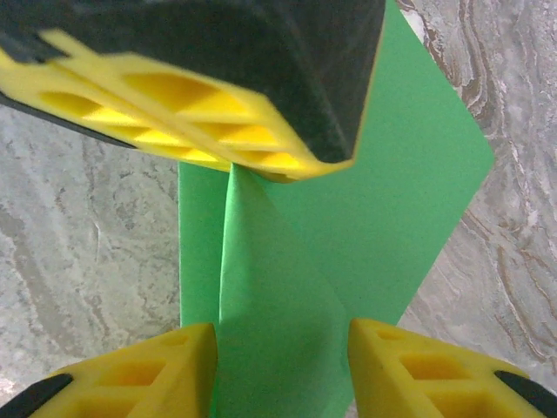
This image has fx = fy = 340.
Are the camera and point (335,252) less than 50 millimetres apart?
No

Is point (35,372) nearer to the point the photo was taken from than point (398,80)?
Yes

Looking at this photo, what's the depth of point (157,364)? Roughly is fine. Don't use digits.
Seventy-one millimetres

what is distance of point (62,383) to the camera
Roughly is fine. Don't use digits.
Sixty-three millimetres

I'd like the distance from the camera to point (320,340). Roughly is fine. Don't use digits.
One hundred four millimetres

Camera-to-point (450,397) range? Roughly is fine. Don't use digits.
Fifty-nine millimetres

